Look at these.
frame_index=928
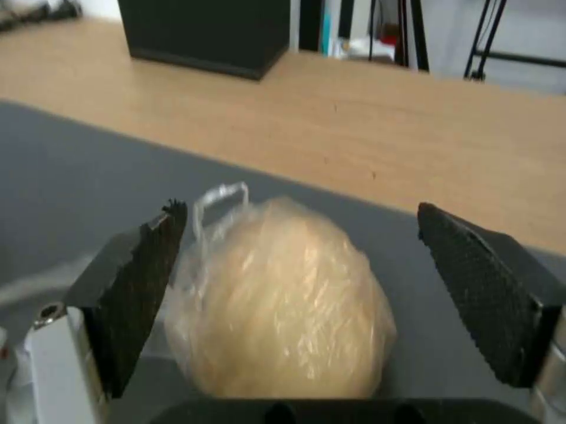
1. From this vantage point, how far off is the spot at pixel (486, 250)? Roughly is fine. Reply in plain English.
From the lens, the spot at pixel (486, 250) is about 90 mm away.
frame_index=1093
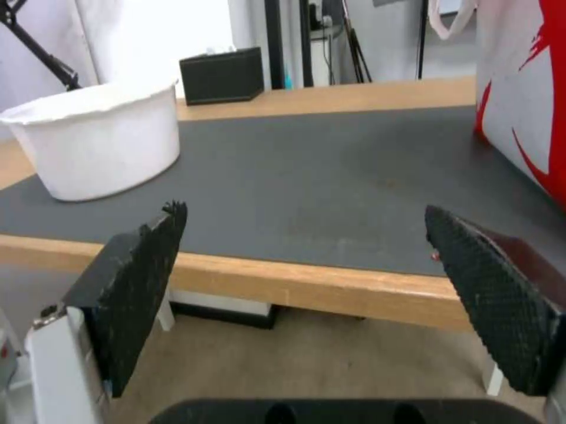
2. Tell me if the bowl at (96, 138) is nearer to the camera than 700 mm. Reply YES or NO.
YES
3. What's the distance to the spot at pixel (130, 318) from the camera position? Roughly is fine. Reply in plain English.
The z-distance from the camera to the spot at pixel (130, 318) is 89 mm.
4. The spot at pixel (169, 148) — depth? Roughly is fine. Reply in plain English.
Judging by eye, the spot at pixel (169, 148) is 452 mm from the camera.
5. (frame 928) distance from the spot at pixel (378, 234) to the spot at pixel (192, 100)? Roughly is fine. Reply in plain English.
Measured point to point, the spot at pixel (378, 234) and the spot at pixel (192, 100) are 210 mm apart.
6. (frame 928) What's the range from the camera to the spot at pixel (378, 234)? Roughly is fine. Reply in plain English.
The depth at the spot at pixel (378, 234) is 183 mm.
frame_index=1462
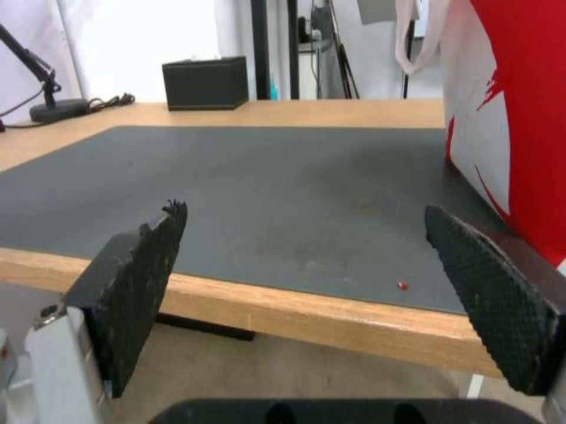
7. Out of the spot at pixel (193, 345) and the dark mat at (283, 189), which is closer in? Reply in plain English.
Comparing the spot at pixel (193, 345) with the dark mat at (283, 189), the nearer to the camera is the dark mat at (283, 189).
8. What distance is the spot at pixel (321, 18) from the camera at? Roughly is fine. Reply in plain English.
The estimated depth of the spot at pixel (321, 18) from the camera is 2499 mm.
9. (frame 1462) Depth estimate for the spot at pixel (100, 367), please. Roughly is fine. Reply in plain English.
The estimated depth of the spot at pixel (100, 367) from the camera is 77 mm.
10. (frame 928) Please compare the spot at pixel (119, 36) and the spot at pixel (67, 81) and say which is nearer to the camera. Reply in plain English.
The nearer to the camera, of the spot at pixel (119, 36) and the spot at pixel (67, 81), is the spot at pixel (67, 81).
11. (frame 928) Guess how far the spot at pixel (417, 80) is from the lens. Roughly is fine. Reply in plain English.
The depth of the spot at pixel (417, 80) is 338 mm.
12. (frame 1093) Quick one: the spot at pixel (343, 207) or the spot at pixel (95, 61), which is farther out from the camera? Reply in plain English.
As for the spot at pixel (95, 61) and the spot at pixel (343, 207), the farther away is the spot at pixel (95, 61).
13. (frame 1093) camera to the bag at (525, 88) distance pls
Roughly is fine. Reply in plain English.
Measured from the camera, the bag at (525, 88) is 269 mm away.
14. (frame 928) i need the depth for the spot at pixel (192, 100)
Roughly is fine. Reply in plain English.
From where the picture was taken, the spot at pixel (192, 100) is about 291 mm away.
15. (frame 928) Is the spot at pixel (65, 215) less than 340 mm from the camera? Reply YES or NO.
YES
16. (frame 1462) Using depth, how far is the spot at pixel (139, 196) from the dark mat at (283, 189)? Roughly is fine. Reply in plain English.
As the crow flies, the spot at pixel (139, 196) to the dark mat at (283, 189) is 203 mm.
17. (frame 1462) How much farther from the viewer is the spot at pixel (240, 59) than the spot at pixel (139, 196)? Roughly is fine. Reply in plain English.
Relative to the camera, the spot at pixel (240, 59) is deeper than the spot at pixel (139, 196) by 394 mm.
